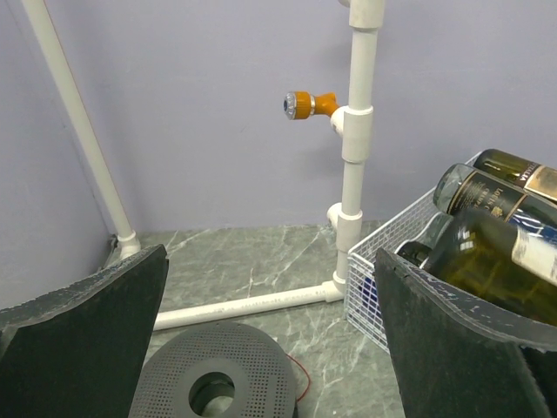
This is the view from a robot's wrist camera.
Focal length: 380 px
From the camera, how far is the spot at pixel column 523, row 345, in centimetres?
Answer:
5.8 cm.
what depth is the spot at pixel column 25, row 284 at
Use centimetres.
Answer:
I'd estimate 54.5 cm.
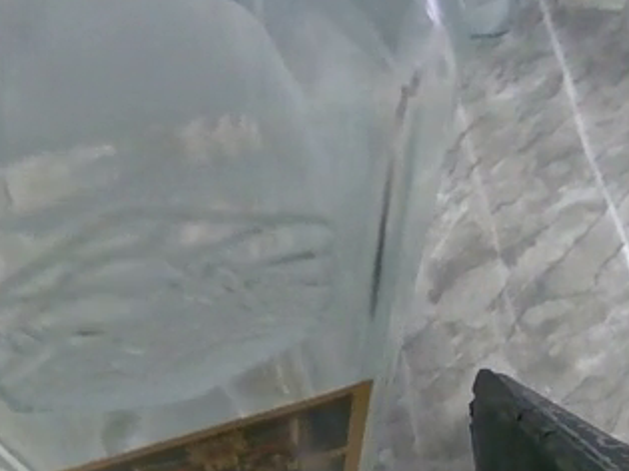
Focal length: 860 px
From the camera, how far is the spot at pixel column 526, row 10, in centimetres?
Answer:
33.8 cm.
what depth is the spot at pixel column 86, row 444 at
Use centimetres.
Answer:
I'd estimate 10.2 cm.
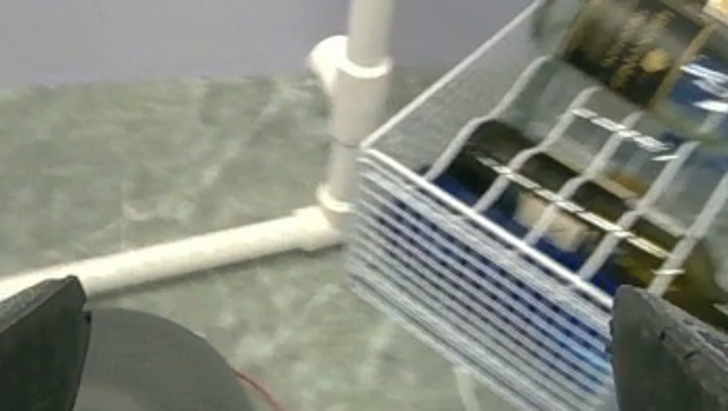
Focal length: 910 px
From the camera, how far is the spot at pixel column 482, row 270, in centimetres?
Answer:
56.0 cm.
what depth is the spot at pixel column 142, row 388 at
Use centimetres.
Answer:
I'd estimate 53.3 cm.
